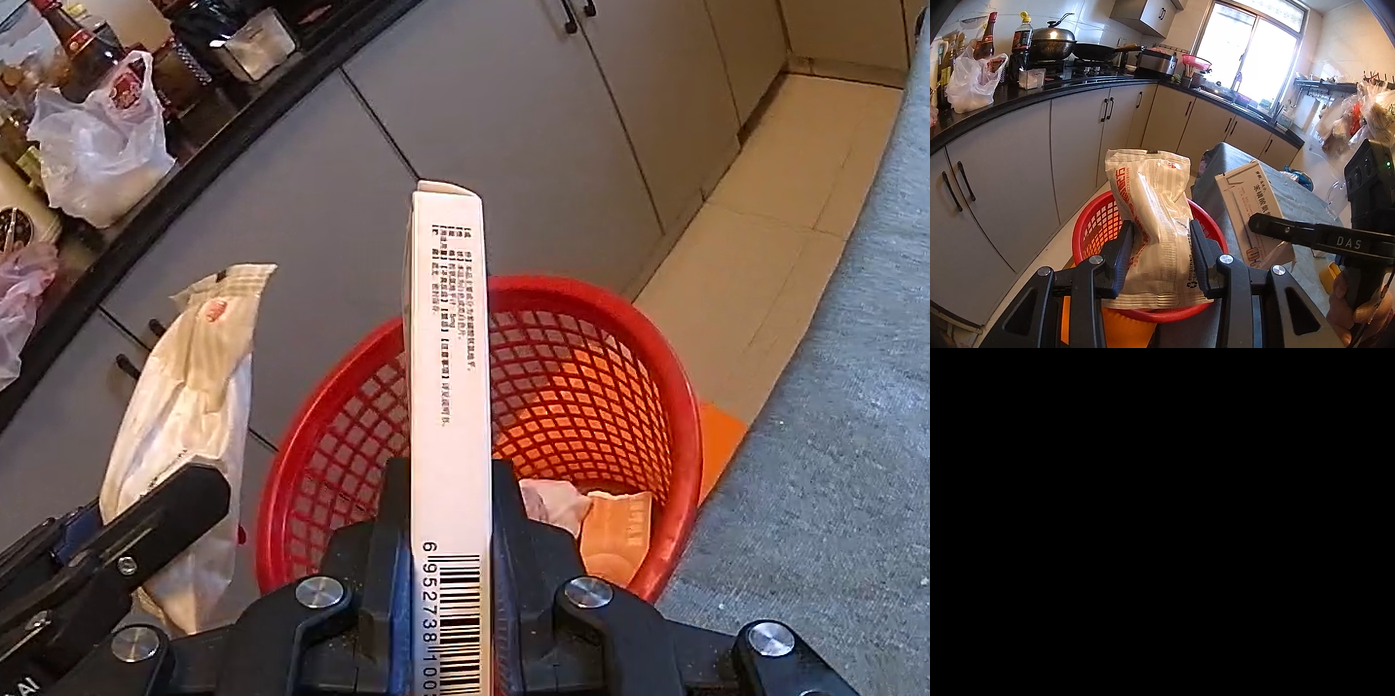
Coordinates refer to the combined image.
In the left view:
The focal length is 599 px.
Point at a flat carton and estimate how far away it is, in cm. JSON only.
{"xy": [448, 389], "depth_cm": 10.2}
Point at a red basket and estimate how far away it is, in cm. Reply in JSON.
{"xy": [609, 389], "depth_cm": 29.6}
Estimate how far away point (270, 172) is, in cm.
64.6
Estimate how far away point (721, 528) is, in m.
0.17
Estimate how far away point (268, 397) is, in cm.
73.5
